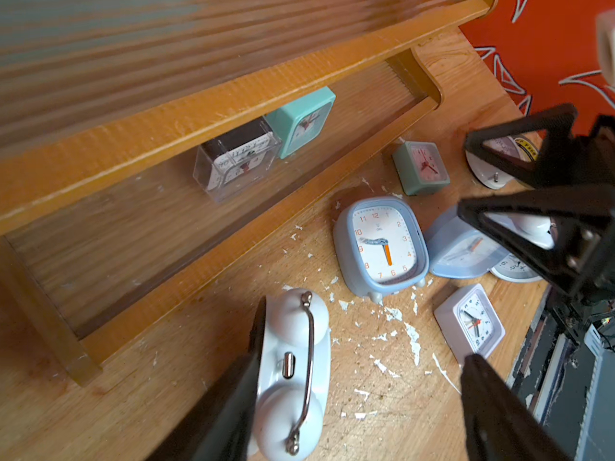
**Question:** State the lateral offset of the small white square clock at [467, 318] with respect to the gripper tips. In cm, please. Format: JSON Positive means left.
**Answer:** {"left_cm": -12.2}

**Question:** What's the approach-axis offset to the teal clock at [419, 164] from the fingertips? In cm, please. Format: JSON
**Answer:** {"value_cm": 32.0}

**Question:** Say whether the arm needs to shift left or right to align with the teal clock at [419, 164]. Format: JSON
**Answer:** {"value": "right"}

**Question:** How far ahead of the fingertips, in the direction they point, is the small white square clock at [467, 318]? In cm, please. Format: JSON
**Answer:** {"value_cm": 19.0}

